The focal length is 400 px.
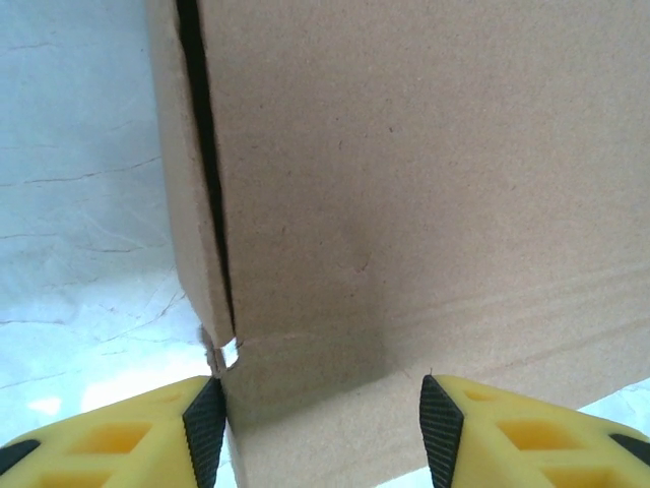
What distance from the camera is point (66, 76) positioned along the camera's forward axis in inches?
4.21

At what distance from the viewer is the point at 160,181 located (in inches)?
4.76

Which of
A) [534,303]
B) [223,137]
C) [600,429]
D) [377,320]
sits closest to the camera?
[600,429]

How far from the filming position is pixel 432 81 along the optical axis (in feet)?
0.381

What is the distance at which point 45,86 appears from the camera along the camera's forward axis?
10.6 centimetres

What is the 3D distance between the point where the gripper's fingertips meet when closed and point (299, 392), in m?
0.010

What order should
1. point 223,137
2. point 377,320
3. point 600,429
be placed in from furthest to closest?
point 377,320, point 223,137, point 600,429

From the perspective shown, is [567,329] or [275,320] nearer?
[275,320]

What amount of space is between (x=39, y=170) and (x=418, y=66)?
110 millimetres

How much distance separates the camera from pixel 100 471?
0.183 feet

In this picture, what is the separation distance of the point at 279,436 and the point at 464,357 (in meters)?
0.067

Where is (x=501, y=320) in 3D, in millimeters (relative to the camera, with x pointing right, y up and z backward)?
(63, -26, -138)

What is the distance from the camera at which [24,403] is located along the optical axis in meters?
0.119

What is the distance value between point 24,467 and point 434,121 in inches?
4.68

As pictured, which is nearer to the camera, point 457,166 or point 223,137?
point 223,137

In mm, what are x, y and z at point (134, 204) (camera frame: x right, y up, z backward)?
(-56, 12, -120)

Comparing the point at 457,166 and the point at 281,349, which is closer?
the point at 281,349

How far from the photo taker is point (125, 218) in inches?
4.70

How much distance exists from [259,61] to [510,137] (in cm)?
8.8

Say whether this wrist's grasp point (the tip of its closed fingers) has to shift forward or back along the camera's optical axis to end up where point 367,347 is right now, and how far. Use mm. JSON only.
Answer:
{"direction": "forward", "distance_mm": 18}

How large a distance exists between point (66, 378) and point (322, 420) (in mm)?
81

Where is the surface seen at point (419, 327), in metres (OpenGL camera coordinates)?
(0.031, -0.025, -0.121)

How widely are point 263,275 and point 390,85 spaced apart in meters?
0.063

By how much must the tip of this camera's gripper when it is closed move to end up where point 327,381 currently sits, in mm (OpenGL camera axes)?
(1, 0, -11)

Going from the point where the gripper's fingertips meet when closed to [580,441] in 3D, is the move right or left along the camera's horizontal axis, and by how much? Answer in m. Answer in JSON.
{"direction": "right", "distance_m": 0.039}

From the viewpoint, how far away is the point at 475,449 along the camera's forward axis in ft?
0.205

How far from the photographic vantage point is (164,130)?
112mm
